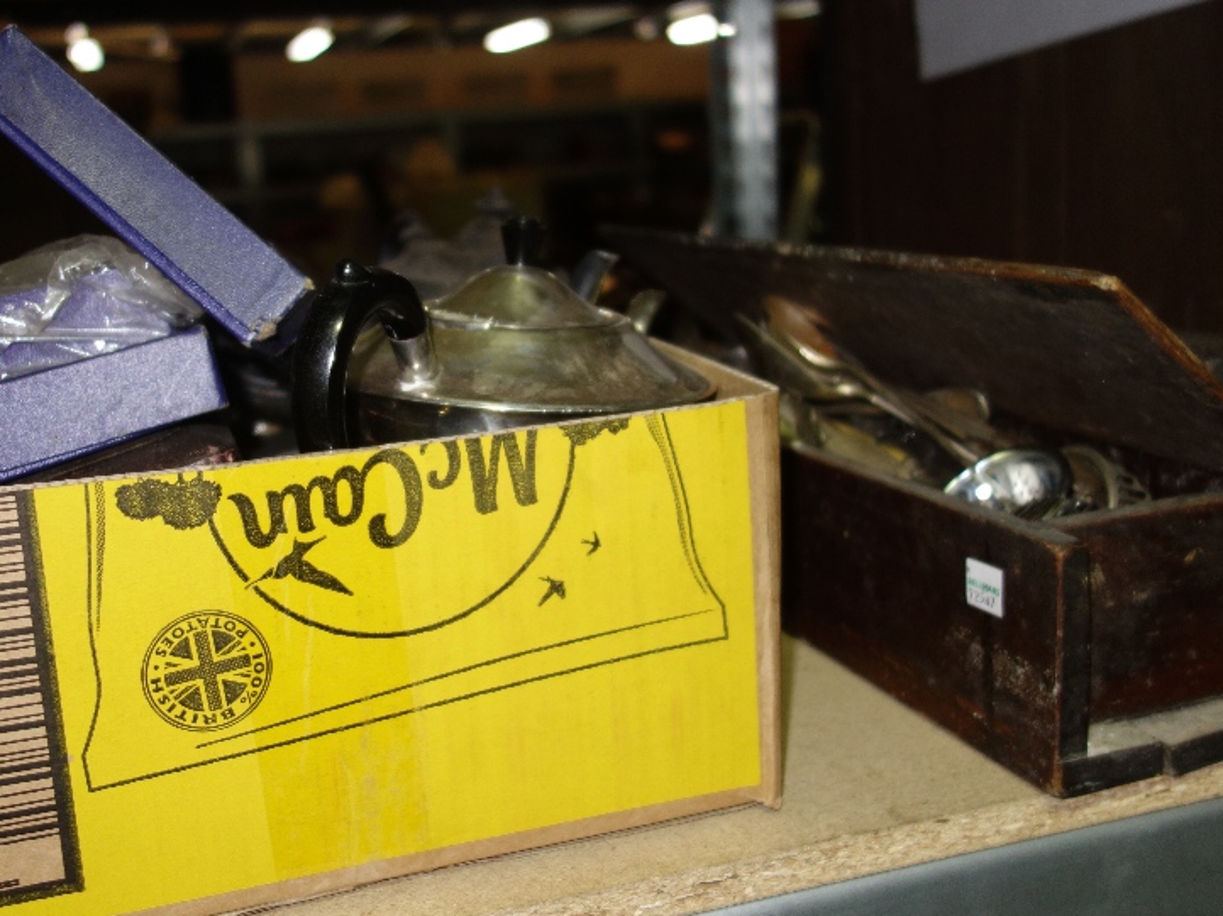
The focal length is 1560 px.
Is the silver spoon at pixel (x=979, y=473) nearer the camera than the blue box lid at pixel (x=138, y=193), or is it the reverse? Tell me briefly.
The blue box lid is closer to the camera.
